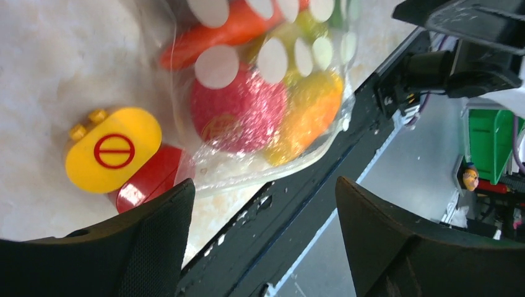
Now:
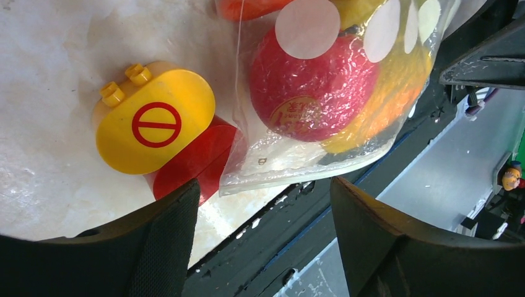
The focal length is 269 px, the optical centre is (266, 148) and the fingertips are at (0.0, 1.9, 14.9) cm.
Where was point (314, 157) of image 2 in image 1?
[248, 164]
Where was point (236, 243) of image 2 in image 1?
[205, 260]
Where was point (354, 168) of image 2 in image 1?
[292, 172]
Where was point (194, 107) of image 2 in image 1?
[144, 135]
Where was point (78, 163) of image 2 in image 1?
[51, 193]
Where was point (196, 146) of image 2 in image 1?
[149, 166]
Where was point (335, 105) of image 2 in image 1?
[251, 119]
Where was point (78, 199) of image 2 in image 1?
[54, 226]
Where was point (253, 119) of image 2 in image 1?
[192, 139]
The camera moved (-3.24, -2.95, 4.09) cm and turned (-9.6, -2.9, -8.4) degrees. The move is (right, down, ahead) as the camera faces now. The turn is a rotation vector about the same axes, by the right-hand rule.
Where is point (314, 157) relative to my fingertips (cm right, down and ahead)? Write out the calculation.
Same point in image 1: (248, 164)
Lens distortion: small
With the camera's turn undone = (248, 164) rotated by (9.6, 2.9, 8.4) degrees = (263, 117)
Parallax in x = 263 - 314 = -51 px
Pixels from centre = 263 - 266 = -3 px
Depth = (focal length · move right - pixels from centre · move ahead) / parallax = (269 · (-3.24) - (-3) · 4.09) / (-51) = (-871.56 - (-12.27)) / (-51) = -859.29 / (-51) = 16.8 cm
Right of the camera = (x - centre x) · depth / focal length = (314 - 266) · 16.8 / 269 = 3.0 cm
Down from the camera = (y - centre y) · depth / focal length = (157 - 148) · 16.8 / 269 = 0.6 cm
Offset = (right, down, depth) - fingertips = (3.0, 0.6, 16.8) - (0.0, 1.9, 14.9) = (3.0, -1.3, 1.9) cm
Between the fingers? no
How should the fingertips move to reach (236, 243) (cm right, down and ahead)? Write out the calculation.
Same point in image 1: (205, 260)
Lens distortion: small
With the camera's turn undone = (205, 260) rotated by (9.6, 2.9, 8.4) degrees = (210, 201)
Parallax in y = 201 - 243 = -42 px
Pixels from centre = 201 - 148 = 53 px
Depth = (focal length · move down - pixels from centre · move ahead) / parallax = (269 · (-2.95) - 53 · 4.09) / (-42) = (-793.55 - 216.77) / (-42) = -1010.32 / (-42) = 24.1 cm
Right of the camera = (x - centre x) · depth / focal length = (236 - 266) · 24.1 / 269 = -2.7 cm
Down from the camera = (y - centre y) · depth / focal length = (243 - 148) · 24.1 / 269 = 8.5 cm
Offset = (right, down, depth) - fingertips = (-2.7, 8.5, 24.1) - (0.0, 1.9, 14.9) = (-2.7, 6.6, 9.2) cm
Between the fingers? no
